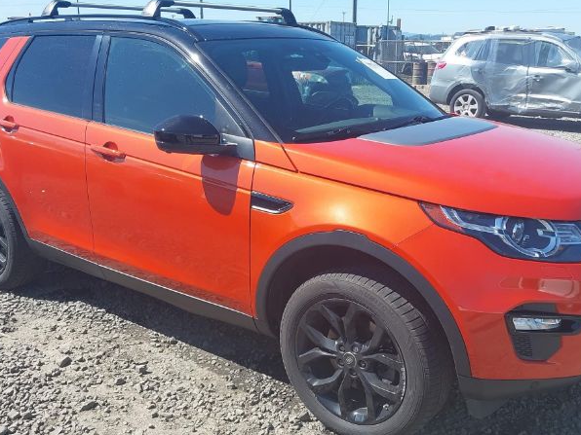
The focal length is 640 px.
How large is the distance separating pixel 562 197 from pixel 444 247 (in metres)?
0.54

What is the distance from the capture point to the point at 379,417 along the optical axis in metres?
2.80

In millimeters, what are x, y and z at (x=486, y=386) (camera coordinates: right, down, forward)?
(784, 677, 2526)

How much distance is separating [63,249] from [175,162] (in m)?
1.25

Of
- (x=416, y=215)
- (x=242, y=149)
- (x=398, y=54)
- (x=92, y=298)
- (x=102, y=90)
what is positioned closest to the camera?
(x=416, y=215)

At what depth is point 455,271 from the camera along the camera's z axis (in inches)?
96.4

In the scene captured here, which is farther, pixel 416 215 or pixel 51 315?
pixel 51 315

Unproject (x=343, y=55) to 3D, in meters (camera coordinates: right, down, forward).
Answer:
(0.34, -1.04, 4.12)

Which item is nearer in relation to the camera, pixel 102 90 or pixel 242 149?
pixel 242 149

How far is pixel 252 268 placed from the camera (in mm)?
3039

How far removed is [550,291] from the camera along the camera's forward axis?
2389 millimetres

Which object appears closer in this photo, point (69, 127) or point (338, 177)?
point (338, 177)

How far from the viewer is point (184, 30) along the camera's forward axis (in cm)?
347

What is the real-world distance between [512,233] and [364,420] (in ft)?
3.58

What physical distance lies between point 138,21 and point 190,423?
2.24 meters

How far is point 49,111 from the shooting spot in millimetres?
3949

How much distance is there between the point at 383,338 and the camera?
2.74m

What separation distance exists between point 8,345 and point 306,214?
7.34ft

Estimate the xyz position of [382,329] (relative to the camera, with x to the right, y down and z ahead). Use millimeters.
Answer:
(392, 477, 2709)

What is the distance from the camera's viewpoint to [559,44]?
39.0ft

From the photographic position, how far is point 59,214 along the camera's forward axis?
395 cm

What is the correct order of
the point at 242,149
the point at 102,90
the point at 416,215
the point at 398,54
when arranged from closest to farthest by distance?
the point at 416,215 < the point at 242,149 < the point at 102,90 < the point at 398,54

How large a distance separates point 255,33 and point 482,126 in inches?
55.9
